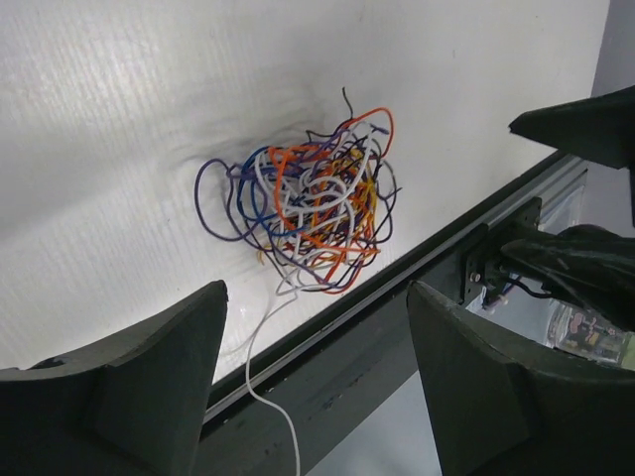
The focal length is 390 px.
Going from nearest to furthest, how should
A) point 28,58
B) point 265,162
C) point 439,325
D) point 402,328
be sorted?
point 439,325 < point 28,58 < point 265,162 < point 402,328

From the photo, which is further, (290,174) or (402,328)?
(402,328)

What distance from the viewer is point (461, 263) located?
45.7cm

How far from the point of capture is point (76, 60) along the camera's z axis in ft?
0.533

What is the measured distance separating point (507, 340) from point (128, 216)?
18.0cm

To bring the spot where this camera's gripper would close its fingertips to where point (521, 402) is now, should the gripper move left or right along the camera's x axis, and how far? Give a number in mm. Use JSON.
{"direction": "right", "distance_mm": 36}

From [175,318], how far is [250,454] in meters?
0.257

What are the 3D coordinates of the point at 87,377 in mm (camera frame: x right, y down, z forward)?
(-38, 22, 62)

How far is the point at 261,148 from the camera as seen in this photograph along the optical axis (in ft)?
0.763

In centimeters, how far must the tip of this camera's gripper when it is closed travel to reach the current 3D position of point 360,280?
19.8

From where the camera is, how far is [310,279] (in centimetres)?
29.8

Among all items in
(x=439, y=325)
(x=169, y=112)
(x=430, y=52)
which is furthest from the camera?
(x=430, y=52)

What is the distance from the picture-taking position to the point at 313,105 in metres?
0.251

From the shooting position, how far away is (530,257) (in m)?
0.177

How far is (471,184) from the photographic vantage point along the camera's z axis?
1.390 feet

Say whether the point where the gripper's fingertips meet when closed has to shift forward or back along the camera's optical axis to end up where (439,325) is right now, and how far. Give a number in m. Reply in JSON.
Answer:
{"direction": "back", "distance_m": 0.040}

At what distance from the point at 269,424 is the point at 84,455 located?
275 millimetres

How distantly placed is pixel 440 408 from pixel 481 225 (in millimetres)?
403

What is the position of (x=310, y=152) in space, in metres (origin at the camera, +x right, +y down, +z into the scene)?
(-0.006, -0.054, 0.230)

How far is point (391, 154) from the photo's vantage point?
12.50 inches

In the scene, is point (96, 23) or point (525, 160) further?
point (525, 160)

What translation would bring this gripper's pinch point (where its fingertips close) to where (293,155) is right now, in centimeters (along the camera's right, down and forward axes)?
(-1.4, -6.8, 7.3)

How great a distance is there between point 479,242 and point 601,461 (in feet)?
1.461

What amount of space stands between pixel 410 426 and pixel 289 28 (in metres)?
0.483

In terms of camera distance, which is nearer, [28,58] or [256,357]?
[28,58]

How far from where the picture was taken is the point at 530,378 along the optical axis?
6.3 centimetres

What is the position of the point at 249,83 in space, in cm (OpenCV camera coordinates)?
(-4.0, -9.0, 21.7)
